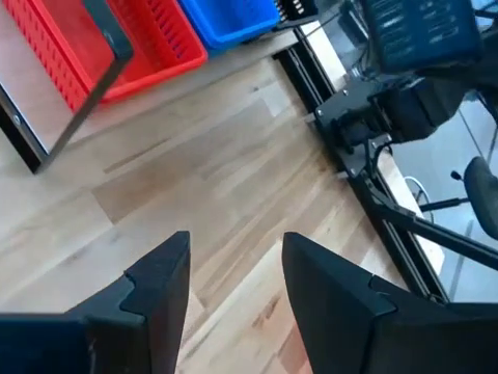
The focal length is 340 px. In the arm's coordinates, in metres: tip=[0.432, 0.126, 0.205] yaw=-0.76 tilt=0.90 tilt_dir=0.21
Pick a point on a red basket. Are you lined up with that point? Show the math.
Red basket: pixel (49, 16)
Going straight down, the gripper lands at: (71, 289)
Gap right in the picture ≈ -0.063 m
Gap up in the picture ≈ 0.149 m
Picture right, in the arm's axes = (cos(yaw), sin(yaw)) = (cos(-0.76), sin(-0.76)) = (0.725, -0.689)
Picture up, in the arm's axes = (-sin(yaw), cos(yaw)) = (0.689, 0.725)
Move = gap right · picture right + gap up · picture up = -0.063 · (0.725, -0.689) + 0.149 · (0.689, 0.725) = (0.057, 0.151) m
Goal = tip + move = (0.432, 0.126) + (0.057, 0.151) = (0.489, 0.277) m
Length of the move = √(0.057² + 0.151²) = 0.161 m
Lined up (within 0.02 m)? 0.161 ≥ 0.02, so no
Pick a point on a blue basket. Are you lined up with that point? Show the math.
Blue basket: pixel (228, 21)
Going straight down, the gripper lands at: (71, 289)
Gap right in the picture ≈ 0.114 m
Gap up in the picture ≈ 0.294 m
Picture right, in the arm's axes = (cos(yaw), sin(yaw)) = (cos(-0.76), sin(-0.76)) = (0.725, -0.689)
Picture up, in the arm's axes = (-sin(yaw), cos(yaw)) = (0.689, 0.725)
Move = gap right · picture right + gap up · picture up = 0.114 · (0.725, -0.689) + 0.294 · (0.689, 0.725) = (0.285, 0.135) m
Goal = tip + move = (0.432, 0.126) + (0.285, 0.135) = (0.717, 0.261) m
Length of the move = √(0.285² + 0.135²) = 0.315 m
Lined up (within 0.02 m)? 0.315 ≥ 0.02, so no
